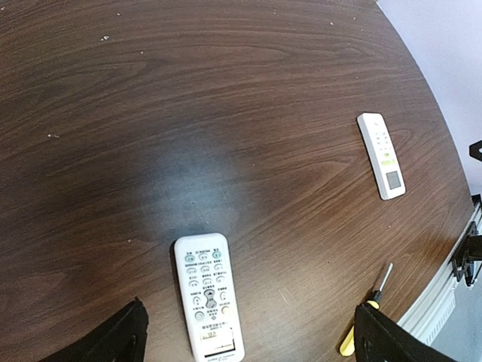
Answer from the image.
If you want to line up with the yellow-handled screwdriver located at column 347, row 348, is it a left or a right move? right
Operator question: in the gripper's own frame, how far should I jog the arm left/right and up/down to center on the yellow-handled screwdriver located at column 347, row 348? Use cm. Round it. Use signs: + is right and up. 13, -21
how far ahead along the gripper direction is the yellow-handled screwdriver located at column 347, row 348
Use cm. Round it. 10
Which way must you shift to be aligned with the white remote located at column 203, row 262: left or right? left
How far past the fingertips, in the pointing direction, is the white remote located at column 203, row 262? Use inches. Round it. 4
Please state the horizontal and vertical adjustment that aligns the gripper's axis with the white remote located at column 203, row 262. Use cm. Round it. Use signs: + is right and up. -4, -6
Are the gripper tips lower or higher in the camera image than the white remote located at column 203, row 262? lower
